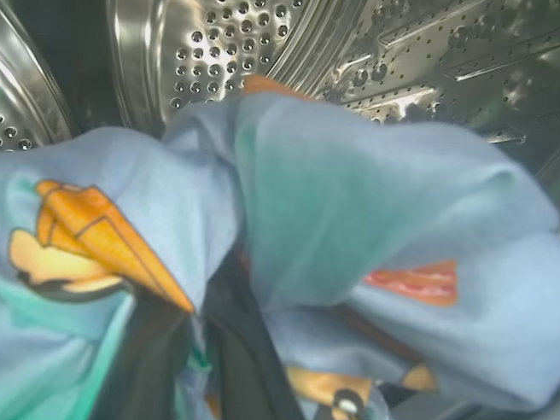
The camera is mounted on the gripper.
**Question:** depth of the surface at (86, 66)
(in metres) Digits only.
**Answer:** 0.292

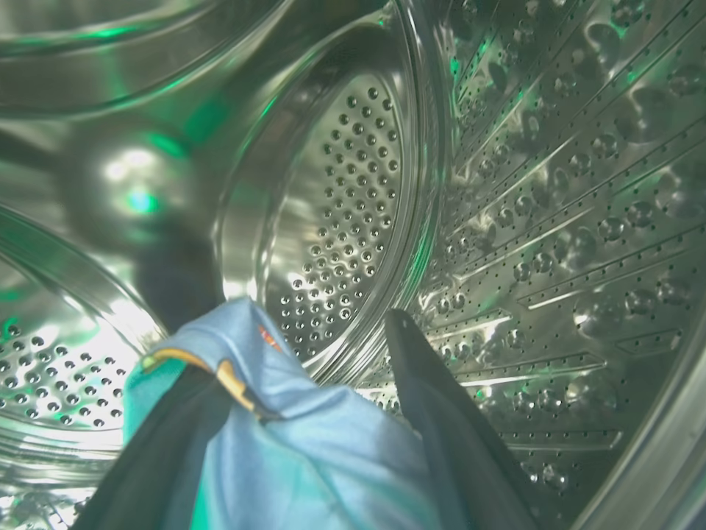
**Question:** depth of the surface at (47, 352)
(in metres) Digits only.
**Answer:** 0.281

